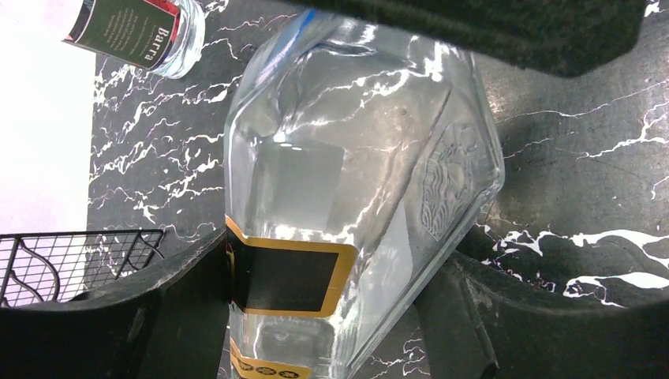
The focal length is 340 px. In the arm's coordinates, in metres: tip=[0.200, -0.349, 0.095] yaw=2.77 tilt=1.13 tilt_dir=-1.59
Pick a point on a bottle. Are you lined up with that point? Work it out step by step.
Bottle: at (365, 162)
Spot straight below the gripper: (402, 235)
Offset right in the picture ≈ 0.048 m (measured in the arm's xy plane; from this camera angle, the point appears left of the landing spot)
Offset up in the picture ≈ 0.017 m
Picture right, in the arm's axes = (cos(yaw), sin(yaw)) = (cos(2.77), sin(2.77)) = (-0.932, 0.363)
Picture up, in the arm's axes = (-sin(yaw), cos(yaw)) = (-0.363, -0.932)
Move = offset right × picture right + offset up × picture up = 0.048 × (-0.932, 0.363) + 0.017 × (-0.363, -0.932) = (-0.051, 0.002) m
New position = tip + move = (0.200, -0.349) + (-0.051, 0.002) = (0.149, -0.347) m
Length of the move = √((-0.051)² + 0.002²) = 0.051 m
Lined up (within 0.02 m)? 0.051 ≥ 0.02, so no
